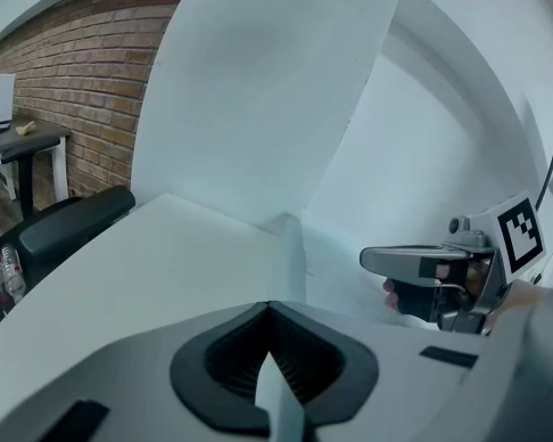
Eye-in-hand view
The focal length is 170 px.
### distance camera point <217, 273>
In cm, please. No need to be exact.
Approx. 22 cm

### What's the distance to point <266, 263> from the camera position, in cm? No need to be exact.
Approx. 28 cm

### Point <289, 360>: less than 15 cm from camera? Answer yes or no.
Yes

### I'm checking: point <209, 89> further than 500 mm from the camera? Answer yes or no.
No

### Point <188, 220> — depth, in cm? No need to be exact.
Approx. 29 cm

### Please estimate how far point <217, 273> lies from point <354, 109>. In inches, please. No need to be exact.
Approx. 14 in

